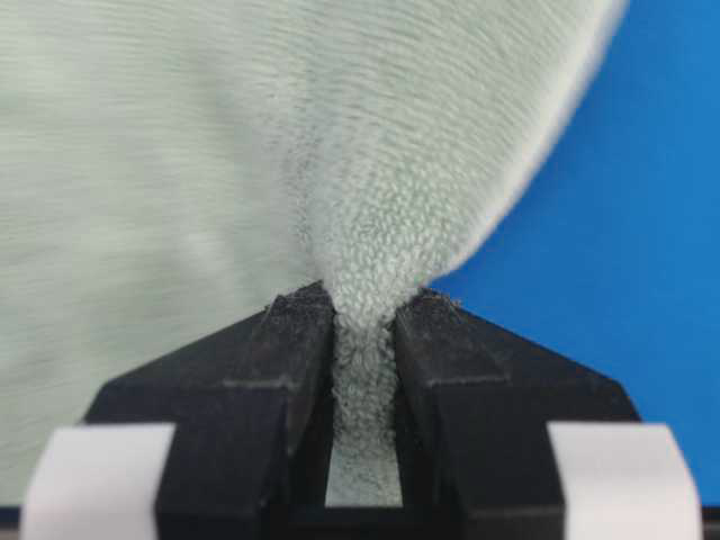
Is the surface at (143, 479) at a shallower depth than the surface at (691, 116)? (Y/N) Y.
Which of the surface at (75, 506) or the surface at (565, 278) is the shorter distance from the camera? The surface at (75, 506) is closer to the camera.
In this picture, how far from the camera is the surface at (131, 380)? No need to be exact. The surface at (131, 380) sits about 10 centimeters away.
How far are the surface at (691, 116) and the surface at (561, 260) from each other? No need to be exact. The distance is about 4 centimeters.
For this image, determine the depth of the surface at (617, 187). No need to be exact. 17 centimeters, roughly.
Find the distance between the surface at (561, 260) and the camera. No need to be exact. Roughly 17 centimeters.
Distance of the surface at (617, 187) relative to the surface at (131, 380)? No need to be exact. I'd say 12 centimeters.
